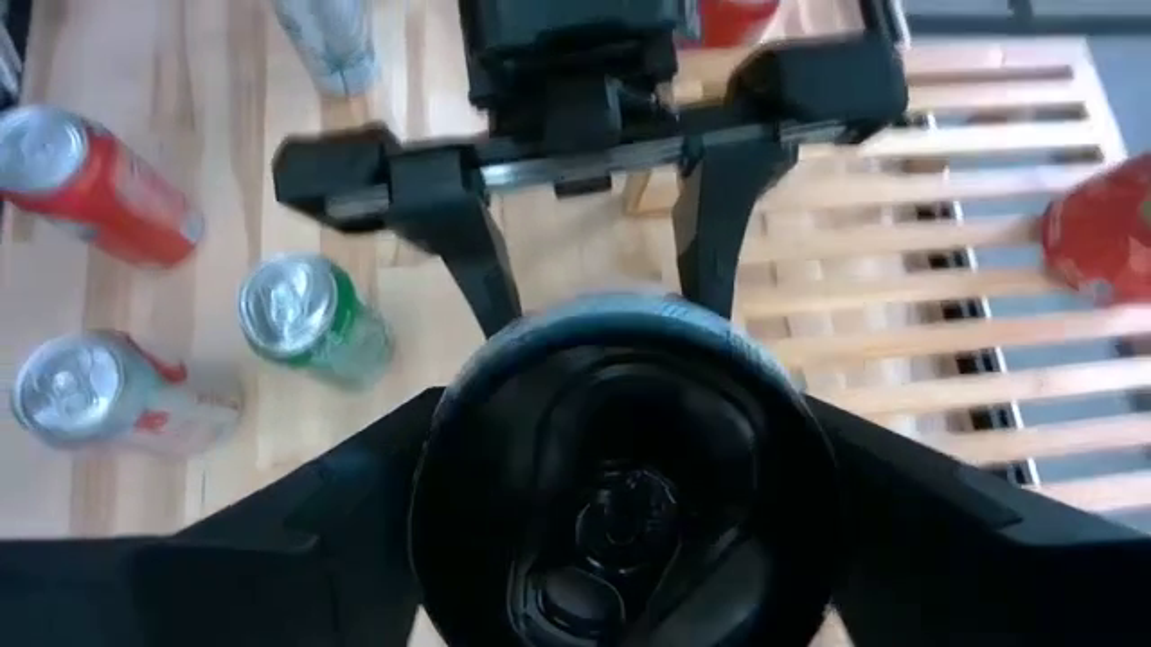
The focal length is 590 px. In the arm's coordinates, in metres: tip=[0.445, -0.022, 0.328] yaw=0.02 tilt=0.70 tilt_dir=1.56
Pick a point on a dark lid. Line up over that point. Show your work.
Dark lid: pixel (619, 469)
Spot straight below the gripper: (628, 416)
Error right in the image ~ -0.005 m
Error up in the image ~ -0.012 m
Image right, in the arm's axes = (cos(yaw), sin(yaw)) = (cos(0.02), sin(0.02)) = (1.000, 0.020)
Image up, in the arm's axes = (-sin(yaw), cos(yaw)) = (-0.020, 1.000)
Move = error right * image right + error up * image up = -0.005 * (1.000, 0.020) + (-0.012) * (-0.020, 1.000) = (-0.005, -0.012) m
New position = tip + move = (0.445, -0.022) + (-0.005, -0.012) = (0.440, -0.034) m
Length of the move = sqrt((-0.005)**2 + (-0.012)**2) = 0.013 m
Lined up already (within 0.02 m)? 0.013 < 0.02, so yes
